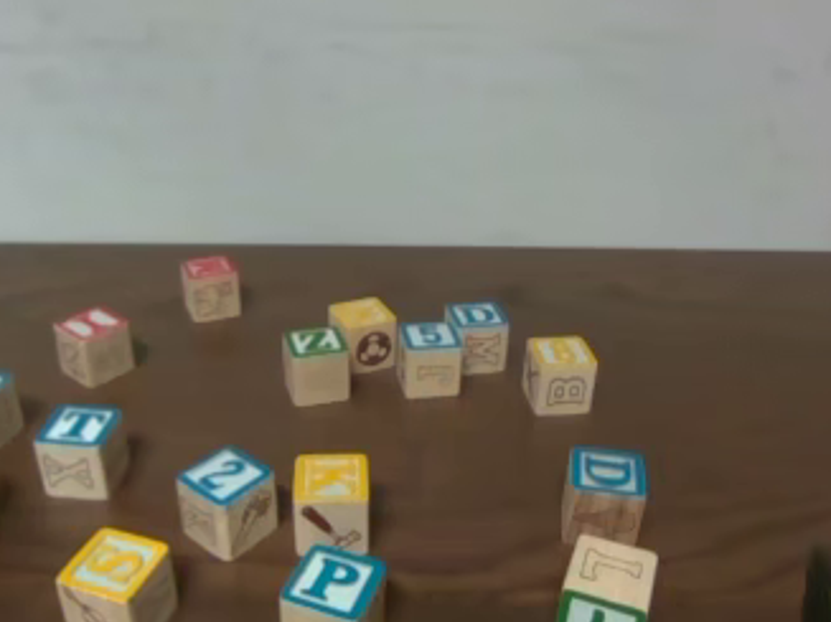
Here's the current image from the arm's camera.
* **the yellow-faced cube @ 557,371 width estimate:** 0.037m
